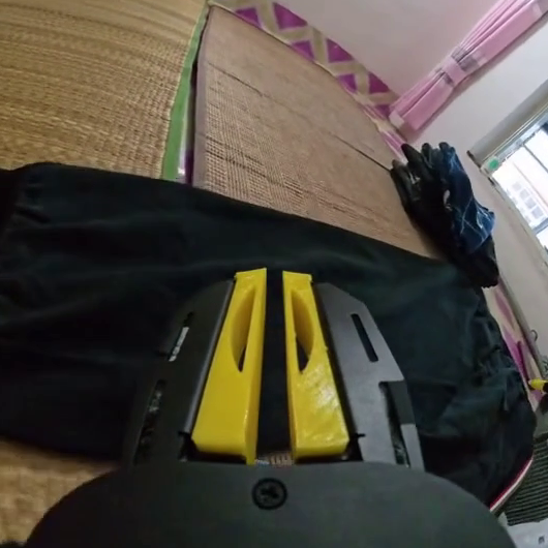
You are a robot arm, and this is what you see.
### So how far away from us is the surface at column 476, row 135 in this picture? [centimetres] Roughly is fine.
139cm

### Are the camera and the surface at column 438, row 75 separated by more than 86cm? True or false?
true

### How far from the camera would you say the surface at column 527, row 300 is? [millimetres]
1077mm

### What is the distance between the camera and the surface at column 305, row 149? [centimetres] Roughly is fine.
51cm

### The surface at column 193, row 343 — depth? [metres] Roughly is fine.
0.09m

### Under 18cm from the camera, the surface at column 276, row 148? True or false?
false

